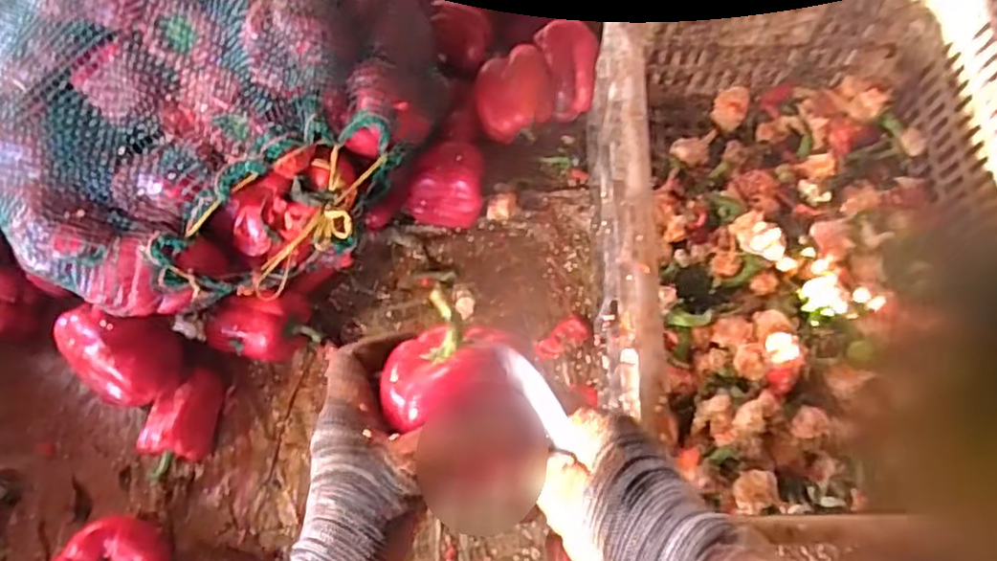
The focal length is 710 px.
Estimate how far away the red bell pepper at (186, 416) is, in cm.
74.2
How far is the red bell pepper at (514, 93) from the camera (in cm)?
81.5
